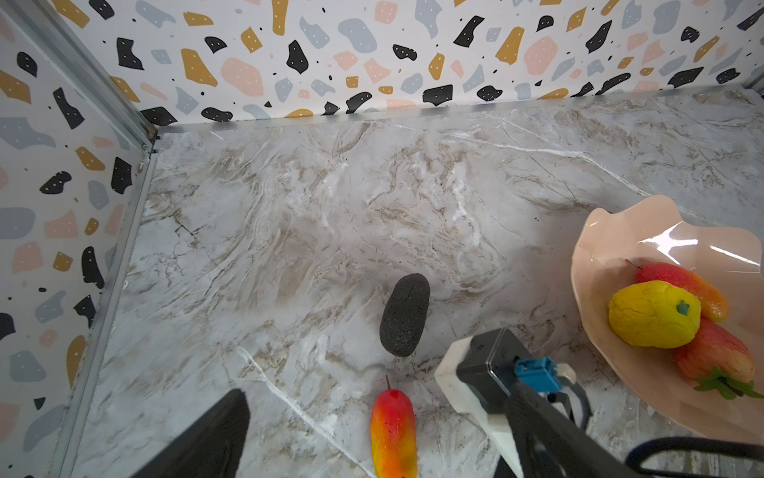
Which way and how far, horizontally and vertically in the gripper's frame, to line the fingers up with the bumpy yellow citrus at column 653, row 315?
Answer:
Right by 29.3 cm, down by 9.7 cm.
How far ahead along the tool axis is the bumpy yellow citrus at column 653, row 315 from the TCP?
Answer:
15.7 cm.
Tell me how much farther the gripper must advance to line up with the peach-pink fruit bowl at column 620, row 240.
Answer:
24.9 cm.
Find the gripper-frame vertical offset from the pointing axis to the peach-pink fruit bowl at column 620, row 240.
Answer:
Down by 5.9 cm.
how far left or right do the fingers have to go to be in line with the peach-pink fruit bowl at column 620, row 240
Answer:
Right by 31.9 cm.
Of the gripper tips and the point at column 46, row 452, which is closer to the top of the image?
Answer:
The gripper tips.
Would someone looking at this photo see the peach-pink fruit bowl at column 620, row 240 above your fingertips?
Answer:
Yes.
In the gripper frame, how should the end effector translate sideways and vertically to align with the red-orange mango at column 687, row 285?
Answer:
Right by 35.3 cm, down by 8.3 cm.
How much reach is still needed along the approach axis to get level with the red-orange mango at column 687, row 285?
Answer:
18.7 cm.
